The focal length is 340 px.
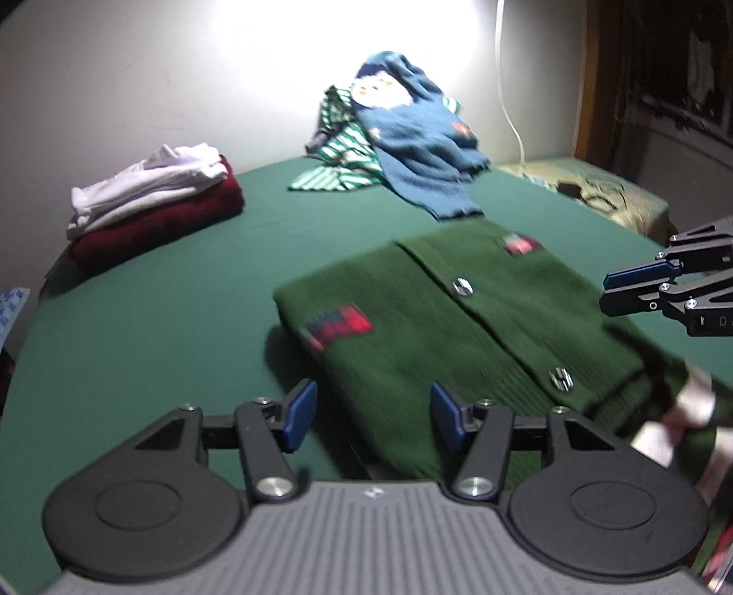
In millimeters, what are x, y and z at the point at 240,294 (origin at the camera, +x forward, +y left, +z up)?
(286, 122, 10)

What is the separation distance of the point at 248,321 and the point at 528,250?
0.23 metres

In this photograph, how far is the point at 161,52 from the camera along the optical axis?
14.99 inches

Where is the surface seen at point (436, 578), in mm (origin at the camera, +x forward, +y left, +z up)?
(36, -8, -38)

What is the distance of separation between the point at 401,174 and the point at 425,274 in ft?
0.99

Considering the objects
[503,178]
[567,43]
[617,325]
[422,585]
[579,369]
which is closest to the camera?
[422,585]

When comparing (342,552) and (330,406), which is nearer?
(342,552)

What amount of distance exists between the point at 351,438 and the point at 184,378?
0.434 feet

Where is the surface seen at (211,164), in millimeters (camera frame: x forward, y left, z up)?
(400, 228, 193)

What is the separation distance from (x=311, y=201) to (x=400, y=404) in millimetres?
362

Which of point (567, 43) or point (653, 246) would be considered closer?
point (653, 246)

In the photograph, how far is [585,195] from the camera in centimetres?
81.3

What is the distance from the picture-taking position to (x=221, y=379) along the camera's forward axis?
211 mm

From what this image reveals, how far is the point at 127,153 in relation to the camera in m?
0.45

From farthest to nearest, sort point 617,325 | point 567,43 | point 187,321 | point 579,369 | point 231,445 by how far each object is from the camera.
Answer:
point 567,43 > point 187,321 > point 617,325 > point 579,369 > point 231,445

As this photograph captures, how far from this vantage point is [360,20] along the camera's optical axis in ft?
1.75

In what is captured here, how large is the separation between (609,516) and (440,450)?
11.0 cm

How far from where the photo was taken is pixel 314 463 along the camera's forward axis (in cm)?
16.5

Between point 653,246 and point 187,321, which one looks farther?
point 653,246

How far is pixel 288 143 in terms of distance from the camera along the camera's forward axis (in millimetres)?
626

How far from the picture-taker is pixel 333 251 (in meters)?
0.34

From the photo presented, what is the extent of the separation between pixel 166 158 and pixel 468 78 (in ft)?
2.52

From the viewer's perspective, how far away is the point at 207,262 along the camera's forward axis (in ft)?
1.10
